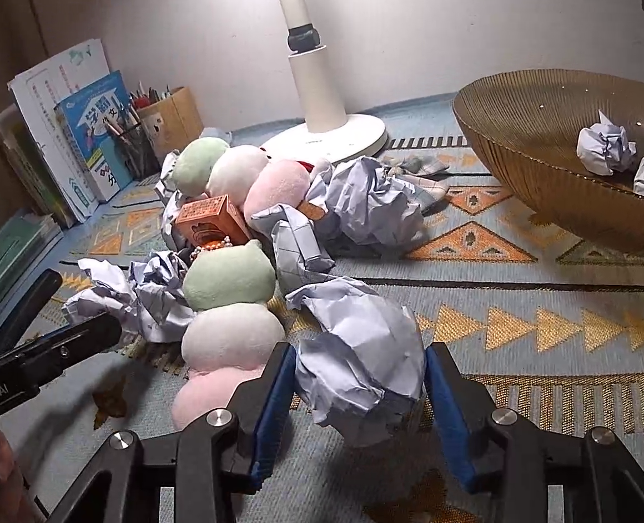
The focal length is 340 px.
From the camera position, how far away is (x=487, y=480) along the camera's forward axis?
5.9cm

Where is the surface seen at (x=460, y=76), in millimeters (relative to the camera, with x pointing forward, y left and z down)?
(343, -161, -225)

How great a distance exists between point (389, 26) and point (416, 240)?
0.291 metres

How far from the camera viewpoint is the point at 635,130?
0.678ft

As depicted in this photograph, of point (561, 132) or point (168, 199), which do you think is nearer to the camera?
point (561, 132)

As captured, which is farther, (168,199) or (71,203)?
(71,203)

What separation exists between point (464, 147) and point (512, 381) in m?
0.247

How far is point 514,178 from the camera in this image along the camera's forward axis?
15.4 cm

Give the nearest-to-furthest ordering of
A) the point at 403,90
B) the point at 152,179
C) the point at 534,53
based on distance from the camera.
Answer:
the point at 534,53 → the point at 403,90 → the point at 152,179

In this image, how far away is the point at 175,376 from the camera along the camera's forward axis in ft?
0.615

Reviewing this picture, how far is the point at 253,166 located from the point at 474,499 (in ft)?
0.754

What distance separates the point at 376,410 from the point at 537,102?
31.3cm

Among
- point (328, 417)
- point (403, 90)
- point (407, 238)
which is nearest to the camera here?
point (328, 417)

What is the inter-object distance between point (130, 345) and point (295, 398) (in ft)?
0.473

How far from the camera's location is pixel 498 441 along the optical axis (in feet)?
0.215

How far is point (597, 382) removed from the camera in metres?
0.109

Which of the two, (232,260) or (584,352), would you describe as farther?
(232,260)

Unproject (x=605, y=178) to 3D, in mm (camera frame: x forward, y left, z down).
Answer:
(203, -230, -70)

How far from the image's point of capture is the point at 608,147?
7.36 inches

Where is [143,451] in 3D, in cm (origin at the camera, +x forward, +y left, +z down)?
(6.8, 4.6, 4.7)

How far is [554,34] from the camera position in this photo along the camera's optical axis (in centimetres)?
25.7

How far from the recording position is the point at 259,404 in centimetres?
8.6

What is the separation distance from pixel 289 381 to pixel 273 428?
2.2 centimetres
